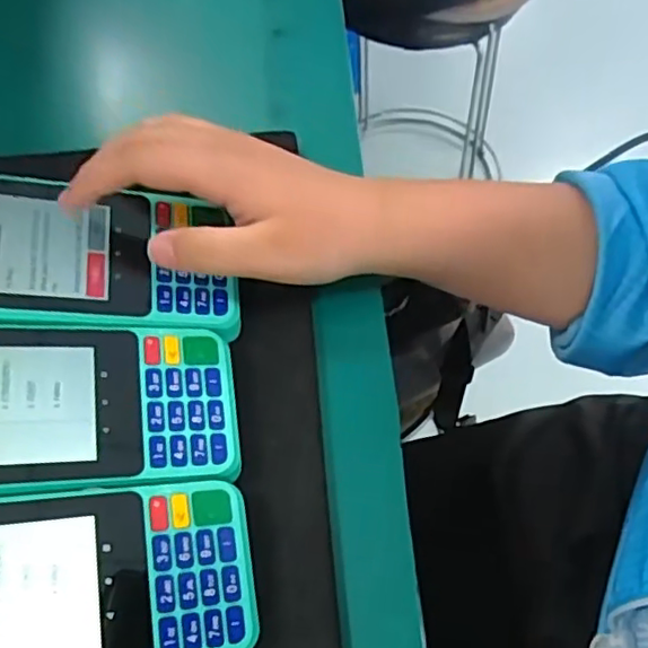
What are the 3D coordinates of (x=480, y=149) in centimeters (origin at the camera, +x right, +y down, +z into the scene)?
(36.9, -38.9, 158.1)

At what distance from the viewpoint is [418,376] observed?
0.647 m

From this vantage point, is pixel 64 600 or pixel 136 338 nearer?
pixel 64 600

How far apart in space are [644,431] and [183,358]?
1.127ft

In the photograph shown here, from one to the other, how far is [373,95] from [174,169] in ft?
4.494

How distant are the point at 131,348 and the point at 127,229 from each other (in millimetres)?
88

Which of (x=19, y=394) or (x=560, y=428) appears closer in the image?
(x=19, y=394)

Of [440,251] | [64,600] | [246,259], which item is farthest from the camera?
[440,251]

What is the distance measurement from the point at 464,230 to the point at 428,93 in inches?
51.59

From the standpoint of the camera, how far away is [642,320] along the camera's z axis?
1.151ft

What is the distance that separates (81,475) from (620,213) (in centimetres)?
29.4

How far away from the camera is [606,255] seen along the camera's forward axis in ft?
1.153

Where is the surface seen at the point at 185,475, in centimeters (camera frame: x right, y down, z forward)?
(-5.8, 6.6, 27.7)

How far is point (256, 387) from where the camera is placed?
0.327 m

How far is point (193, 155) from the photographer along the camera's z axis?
0.308m

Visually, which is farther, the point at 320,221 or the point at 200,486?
the point at 320,221

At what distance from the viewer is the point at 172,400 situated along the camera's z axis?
0.293m

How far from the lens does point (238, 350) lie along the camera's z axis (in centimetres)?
33.5

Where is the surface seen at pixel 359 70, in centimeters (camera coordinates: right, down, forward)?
(8.6, -52.8, 152.6)

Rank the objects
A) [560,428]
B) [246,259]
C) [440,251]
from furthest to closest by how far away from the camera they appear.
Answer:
1. [560,428]
2. [440,251]
3. [246,259]

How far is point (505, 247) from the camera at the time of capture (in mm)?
359

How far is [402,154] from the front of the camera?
164.7cm

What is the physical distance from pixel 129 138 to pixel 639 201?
0.260 metres
